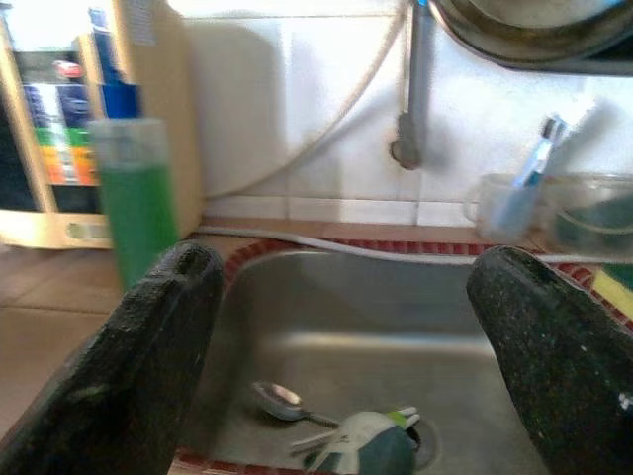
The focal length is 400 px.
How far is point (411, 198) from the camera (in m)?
0.554
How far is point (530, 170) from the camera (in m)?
0.465
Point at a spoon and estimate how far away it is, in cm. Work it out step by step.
Position in the image: (275, 398)
Endpoints: (286, 420), (299, 397)
Apparent size = sqrt((299 - 286)^2 + (420 - 397)^2) = 26 px
Actual size: about 2.7 cm
Depth = focal length * actual size / apparent size = 400 * 2.7 / 26 = 41.5 cm
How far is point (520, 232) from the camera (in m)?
0.493
